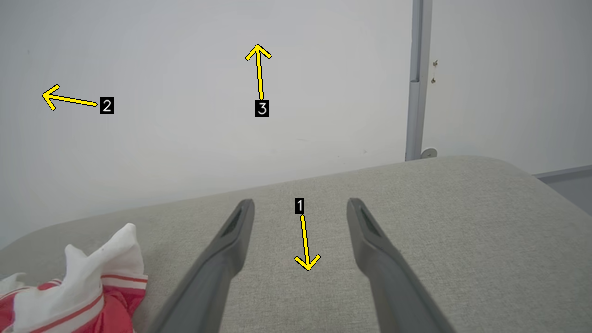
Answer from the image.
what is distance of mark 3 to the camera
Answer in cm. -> 46.5
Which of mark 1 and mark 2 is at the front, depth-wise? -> mark 1
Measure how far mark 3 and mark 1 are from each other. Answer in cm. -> 42.1
